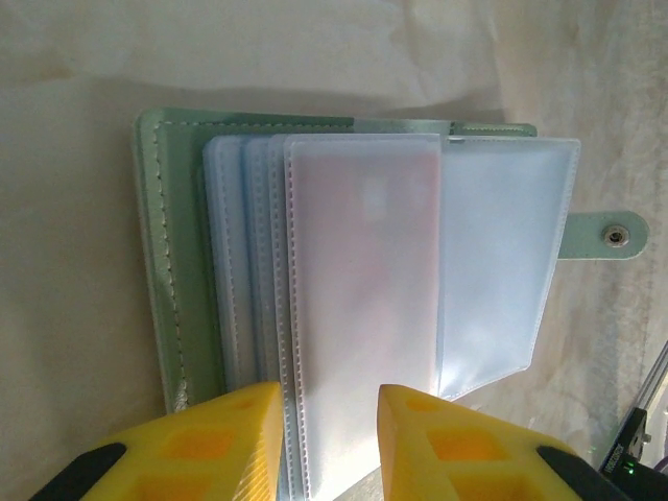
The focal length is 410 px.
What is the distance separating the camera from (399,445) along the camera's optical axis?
0.07 meters

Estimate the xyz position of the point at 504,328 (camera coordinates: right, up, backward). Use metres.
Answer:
(0.071, -0.030, -0.163)

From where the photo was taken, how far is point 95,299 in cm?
7.9

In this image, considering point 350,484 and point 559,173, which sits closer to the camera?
point 350,484

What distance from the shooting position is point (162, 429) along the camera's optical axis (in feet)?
0.23

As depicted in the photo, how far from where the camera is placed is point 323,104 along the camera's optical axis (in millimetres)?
109

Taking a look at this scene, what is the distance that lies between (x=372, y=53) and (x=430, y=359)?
9.4cm

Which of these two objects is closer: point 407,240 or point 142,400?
point 142,400

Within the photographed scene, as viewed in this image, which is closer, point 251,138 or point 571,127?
point 251,138

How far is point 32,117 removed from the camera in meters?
0.07

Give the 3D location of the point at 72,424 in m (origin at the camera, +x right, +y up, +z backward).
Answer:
(-0.050, -0.033, -0.080)

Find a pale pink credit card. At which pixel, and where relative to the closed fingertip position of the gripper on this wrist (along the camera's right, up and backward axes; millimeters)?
[360,282], offset (7, 27, -8)

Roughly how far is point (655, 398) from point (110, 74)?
689 mm

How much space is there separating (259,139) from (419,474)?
6.4cm

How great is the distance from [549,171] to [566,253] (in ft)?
0.18

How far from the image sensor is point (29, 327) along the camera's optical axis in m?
0.07

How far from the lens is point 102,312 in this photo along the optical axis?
80 mm

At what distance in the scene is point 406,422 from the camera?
0.07m
